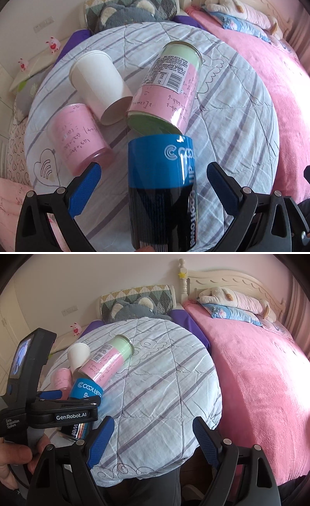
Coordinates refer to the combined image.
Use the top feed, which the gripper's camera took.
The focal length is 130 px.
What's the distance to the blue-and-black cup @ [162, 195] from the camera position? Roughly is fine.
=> around 0.08 metres
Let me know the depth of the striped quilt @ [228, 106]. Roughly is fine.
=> around 0.18 metres
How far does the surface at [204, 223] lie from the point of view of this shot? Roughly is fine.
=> around 0.11 metres
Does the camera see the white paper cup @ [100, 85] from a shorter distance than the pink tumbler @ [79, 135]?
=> no
